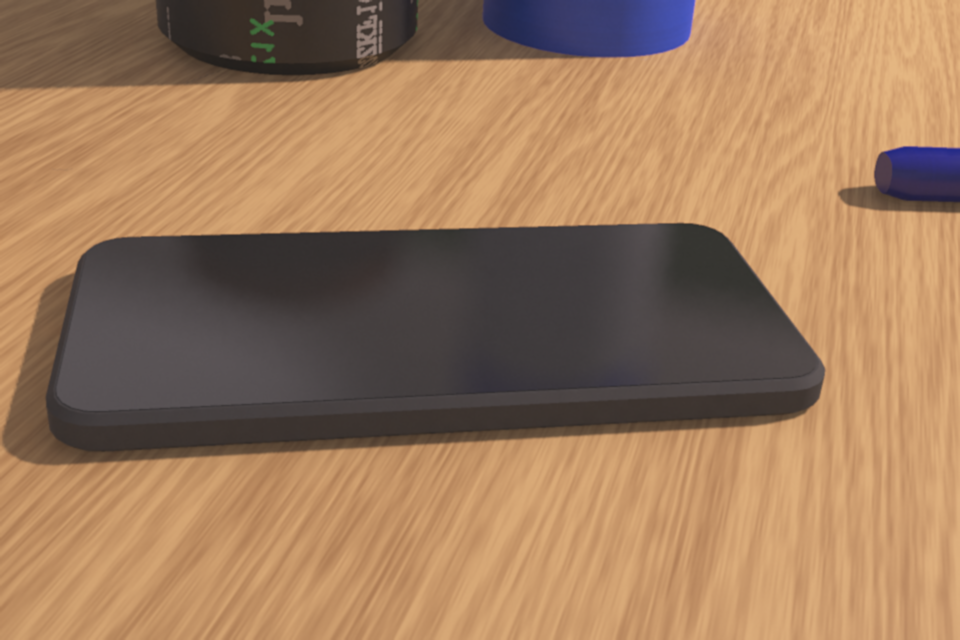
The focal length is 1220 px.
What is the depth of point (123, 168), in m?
0.31
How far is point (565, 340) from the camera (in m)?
0.24
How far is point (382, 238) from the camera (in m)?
0.27
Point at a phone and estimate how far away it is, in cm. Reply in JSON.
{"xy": [417, 335], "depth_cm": 23.5}
